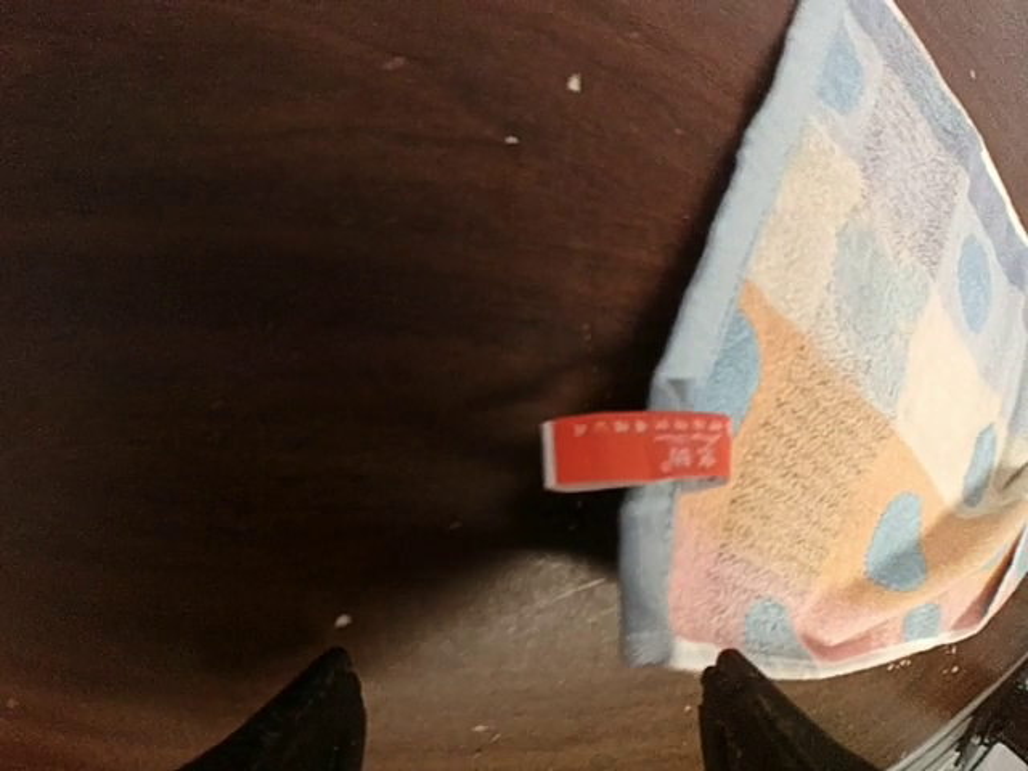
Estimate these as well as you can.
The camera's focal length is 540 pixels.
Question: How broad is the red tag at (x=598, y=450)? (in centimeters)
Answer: approximately 1.4 centimeters

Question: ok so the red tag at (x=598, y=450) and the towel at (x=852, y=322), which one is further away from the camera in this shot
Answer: the towel

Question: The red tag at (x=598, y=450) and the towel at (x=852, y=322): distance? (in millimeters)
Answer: approximately 108 millimeters

